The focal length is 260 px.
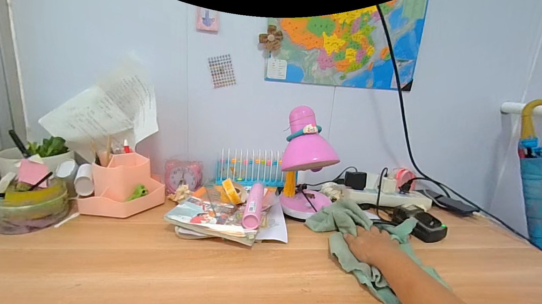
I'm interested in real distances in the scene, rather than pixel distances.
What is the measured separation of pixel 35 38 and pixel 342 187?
903 mm

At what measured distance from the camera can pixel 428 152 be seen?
1.154 meters

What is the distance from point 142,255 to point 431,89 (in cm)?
122.2

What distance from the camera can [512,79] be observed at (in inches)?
33.08

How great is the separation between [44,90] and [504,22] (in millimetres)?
1404

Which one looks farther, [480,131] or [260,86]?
[480,131]

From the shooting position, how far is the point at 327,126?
29.78 inches

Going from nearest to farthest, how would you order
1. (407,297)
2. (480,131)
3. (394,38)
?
(407,297) → (394,38) → (480,131)

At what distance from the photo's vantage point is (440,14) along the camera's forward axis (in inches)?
41.04

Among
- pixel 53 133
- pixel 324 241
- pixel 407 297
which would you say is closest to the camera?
pixel 407 297

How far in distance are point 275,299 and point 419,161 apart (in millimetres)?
1057

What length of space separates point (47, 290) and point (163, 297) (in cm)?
16.6

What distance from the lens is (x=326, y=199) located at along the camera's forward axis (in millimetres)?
668

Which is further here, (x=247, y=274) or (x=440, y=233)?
(x=440, y=233)

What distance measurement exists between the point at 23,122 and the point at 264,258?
702 millimetres

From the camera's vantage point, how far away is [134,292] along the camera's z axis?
1.264ft

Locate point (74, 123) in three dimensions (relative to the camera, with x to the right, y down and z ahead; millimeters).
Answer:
(-482, -69, 642)

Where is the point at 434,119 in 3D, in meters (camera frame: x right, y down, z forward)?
(0.707, -0.142, 1.127)

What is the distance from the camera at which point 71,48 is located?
0.747 metres

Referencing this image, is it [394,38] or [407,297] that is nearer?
[407,297]

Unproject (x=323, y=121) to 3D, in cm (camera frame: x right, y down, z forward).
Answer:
(15.1, -8.8, 75.1)

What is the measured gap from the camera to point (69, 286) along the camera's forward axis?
387mm

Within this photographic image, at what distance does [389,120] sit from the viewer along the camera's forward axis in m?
0.762
